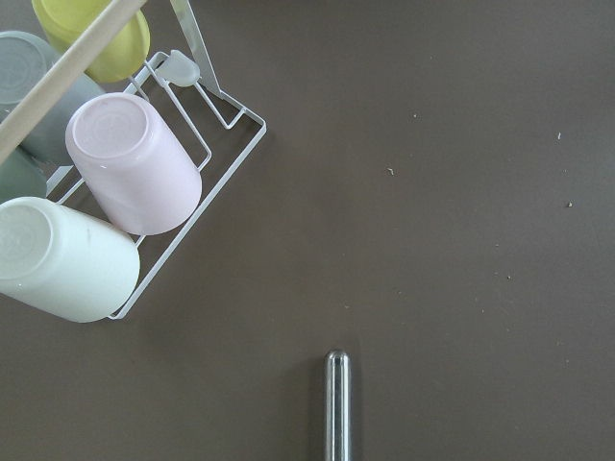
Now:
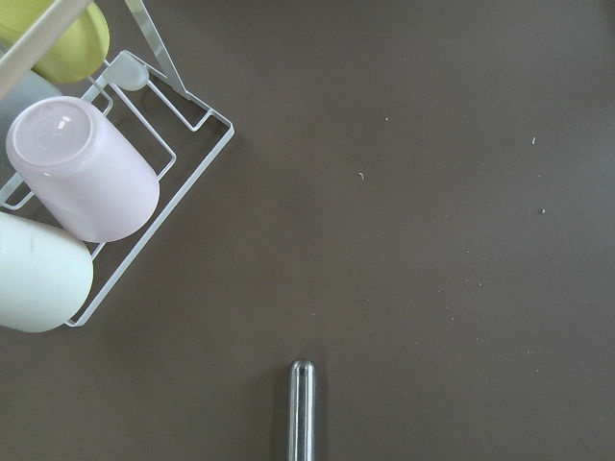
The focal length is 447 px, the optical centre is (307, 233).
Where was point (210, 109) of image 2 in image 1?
[244, 108]
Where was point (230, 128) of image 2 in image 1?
[262, 126]
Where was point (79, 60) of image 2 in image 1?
[123, 59]
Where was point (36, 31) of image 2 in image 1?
[94, 30]
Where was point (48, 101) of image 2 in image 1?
[104, 97]
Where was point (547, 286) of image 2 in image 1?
[575, 278]
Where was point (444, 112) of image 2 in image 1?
[471, 109]
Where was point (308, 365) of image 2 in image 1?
[344, 355]
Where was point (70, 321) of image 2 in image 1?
[112, 313]
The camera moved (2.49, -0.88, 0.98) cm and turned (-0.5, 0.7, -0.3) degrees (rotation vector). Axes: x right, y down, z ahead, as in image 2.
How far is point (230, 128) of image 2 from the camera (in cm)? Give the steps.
Same point in image 1: (262, 126)
Lens distortion: small
Corrected for the turn = (262, 126) rotated by (0.5, -0.7, 0.3) degrees = (257, 121)
Disparity in x = 257 − 230 = 27 px
Pixels from centre = 257 − 307 = -50 px
Depth = (focal length × move right − pixels from centre × move ahead) ÷ disparity = (447 × 2.49 − (-50) × 0.98) ÷ 27 = (1113.03 − (-49)) ÷ 27 = 1162.03 ÷ 27 = 43.0 cm
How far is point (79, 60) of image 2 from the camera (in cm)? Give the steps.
Same point in image 1: (123, 59)
Lens distortion: small
Corrected for the turn = (123, 59) rotated by (0.5, -0.7, 0.3) degrees = (117, 53)
Disparity in x = 117 − 79 = 38 px
Pixels from centre = 117 − 307 = -190 px
Depth = (focal length × move right − pixels from centre × move ahead) ÷ disparity = (447 × 2.49 − (-190) × 0.98) ÷ 38 = (1113.03 − (-186.2)) ÷ 38 = 1299.23 ÷ 38 = 34.2 cm
